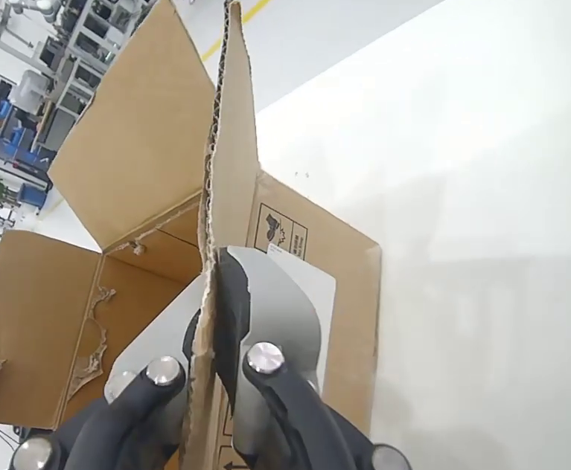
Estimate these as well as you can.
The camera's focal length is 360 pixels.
From the viewpoint of this photo, the surface at (553, 167) is 27.6 centimeters away.
The Euclidean distance from the surface at (59, 279) to the surface at (100, 1) measures 566.0 centimeters.
Along the optical axis, the surface at (100, 1) is offset behind the surface at (59, 279) by 418.9 centimeters.
For the surface at (28, 462) versus the surface at (23, 270), closer to the camera is the surface at (28, 462).
